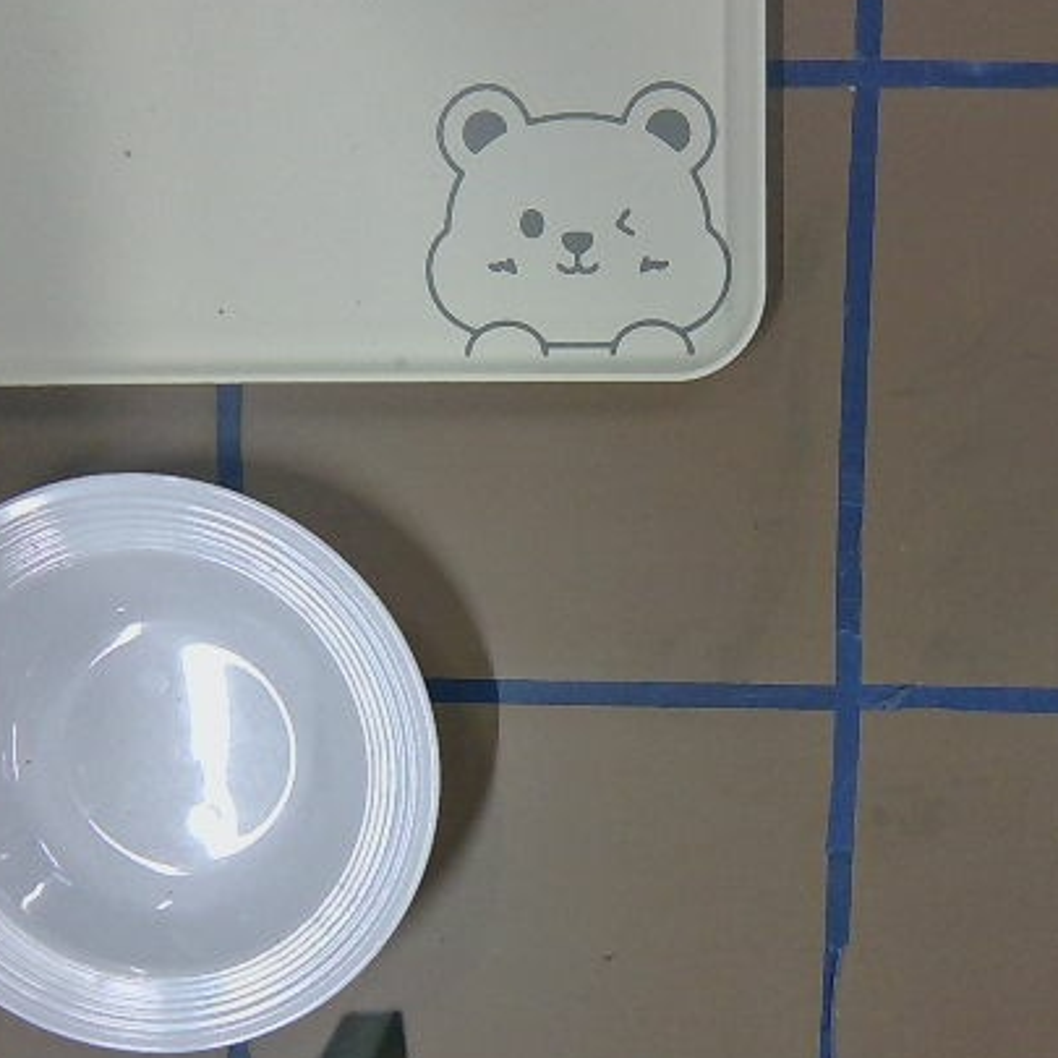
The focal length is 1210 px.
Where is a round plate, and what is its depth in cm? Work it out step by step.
Pixel: (147, 774)
Edge pixels: (147, 476), (147, 1048)
Size in the image = 1048 - 476 = 572 px
Actual size ≈ 22.3 cm
Distance = focal length · actual size / size in the image = 1210 · 22.3 / 572 = 47.2 cm
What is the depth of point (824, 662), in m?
0.482
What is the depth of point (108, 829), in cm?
48.7
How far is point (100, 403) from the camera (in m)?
0.474
